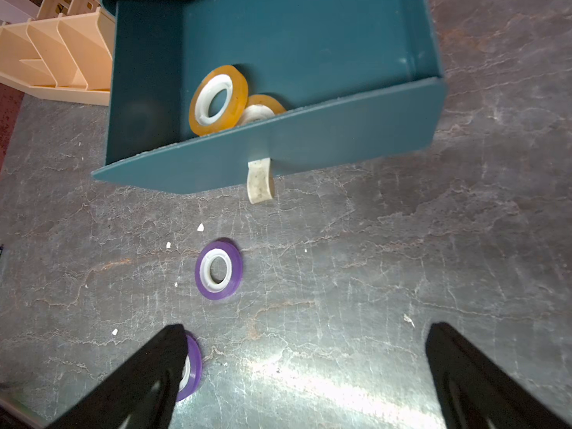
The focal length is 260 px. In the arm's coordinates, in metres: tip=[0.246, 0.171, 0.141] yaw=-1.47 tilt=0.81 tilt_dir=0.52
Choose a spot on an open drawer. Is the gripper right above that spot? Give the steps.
Open drawer: pixel (337, 141)
Going straight down, the gripper lands at: (366, 299)
Offset right in the picture ≈ 0.009 m, after correcting for the viewing angle (in raw pixels, the point is left of the landing spot)
Offset up in the picture ≈ 0.079 m
Picture right, in the arm's axes = (cos(yaw), sin(yaw)) = (cos(-1.47), sin(-1.47)) = (0.101, -0.995)
Picture up, in the arm's axes = (-sin(yaw), cos(yaw)) = (0.995, 0.101)
Move = offset right · picture right + offset up · picture up = 0.009 · (0.101, -0.995) + 0.079 · (0.995, 0.101) = (0.080, -0.001) m
Target = tip + move = (0.246, 0.171) + (0.080, -0.001) = (0.326, 0.170) m
Length of the move = √(0.080² + (-0.001)²) = 0.080 m
Lined up (within 0.02 m)? 0.080 ≥ 0.02, so no
